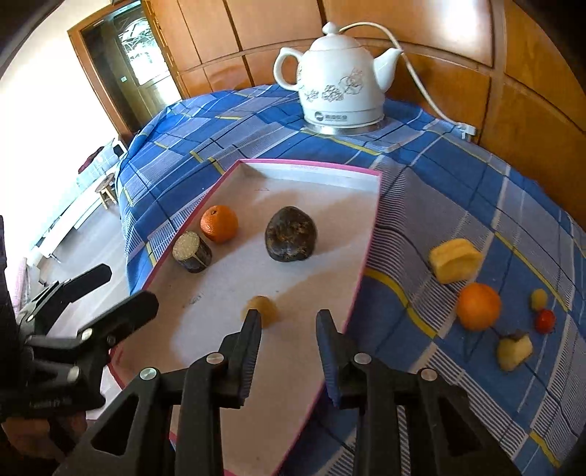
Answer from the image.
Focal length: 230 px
How far back from the lens is point x=375, y=368?
1) 11.5 cm
2) 19.7 cm
3) 6.7 cm
3)
Of the two, point x=138, y=318 and point x=180, y=295, which is closest to the camera?
1) point x=138, y=318
2) point x=180, y=295
1)
camera to point x=300, y=269 distance pls
1) 65.5 cm
2) 11.1 cm
3) 36.2 cm
4) 20.0 cm
4)
Please tell me the depth of point x=284, y=73 as seen from the camera.
1) 83.2 cm
2) 52.8 cm
2)
hey which is further back, point x=96, y=272 or point x=406, y=220
1) point x=96, y=272
2) point x=406, y=220
2)
Judging from the image, how far is point x=138, y=318 from point x=300, y=269?
1) 25.4 cm
2) 13.9 cm
2)
Determine the distance from point x=406, y=220 to point x=375, y=368.
1) 36.6 cm
2) 17.3 cm
3) 77.5 cm
2)
How long would a straight line from point x=284, y=73 to point x=180, y=295 be?
1) 68.7 cm
2) 36.8 cm
1)
